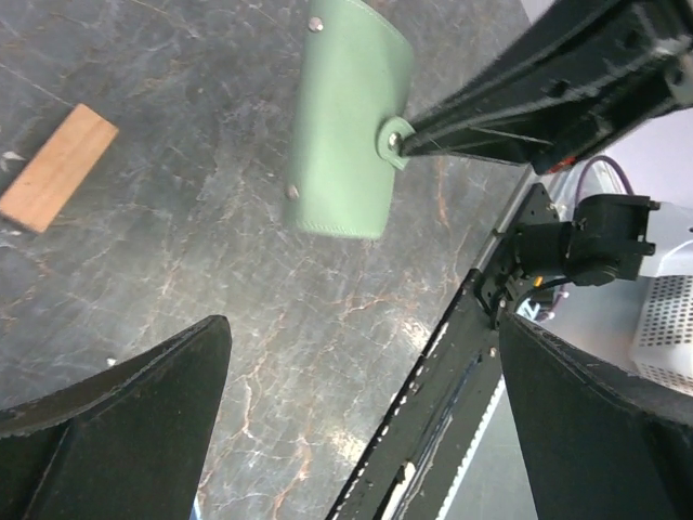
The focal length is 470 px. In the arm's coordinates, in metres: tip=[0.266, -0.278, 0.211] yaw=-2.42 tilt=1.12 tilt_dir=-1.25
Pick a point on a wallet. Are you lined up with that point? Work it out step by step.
Wallet: pixel (345, 119)
Going straight down, the gripper lands at: (170, 315)
Gap right in the image ≈ 0.027 m
Gap up in the image ≈ 0.088 m
Image right, in the arm's axes = (cos(yaw), sin(yaw)) = (cos(-2.42), sin(-2.42)) = (-0.751, -0.661)
Image up, in the arm's axes = (-sin(yaw), cos(yaw)) = (0.661, -0.751)
Move = gap right × image right + gap up × image up = 0.027 × (-0.751, -0.661) + 0.088 × (0.661, -0.751) = (0.038, -0.084) m
Target = tip + move = (0.266, -0.278) + (0.038, -0.084) = (0.304, -0.362) m
Length of the move = √(0.038² + (-0.084)²) = 0.092 m
Lined up (within 0.02 m)? 0.092 ≥ 0.02, so no
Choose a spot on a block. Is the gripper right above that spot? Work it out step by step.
Block: pixel (55, 166)
Going straight down, the gripper lands at: (170, 315)
Gap right in the image ≈ -0.070 m
Gap up in the image ≈ 0.083 m
Image right, in the arm's axes = (cos(yaw), sin(yaw)) = (cos(-2.42), sin(-2.42)) = (-0.751, -0.661)
Image up, in the arm's axes = (-sin(yaw), cos(yaw)) = (0.661, -0.751)
Move = gap right × image right + gap up × image up = -0.070 × (-0.751, -0.661) + 0.083 × (0.661, -0.751) = (0.107, -0.016) m
Target = tip + move = (0.266, -0.278) + (0.107, -0.016) = (0.373, -0.294) m
Length of the move = √(0.107² + (-0.016)²) = 0.108 m
Lined up (within 0.02 m)? 0.108 ≥ 0.02, so no
